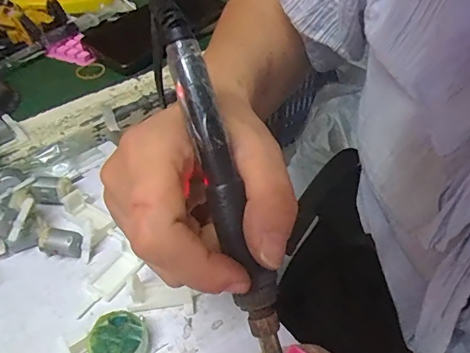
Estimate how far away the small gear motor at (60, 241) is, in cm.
30.7
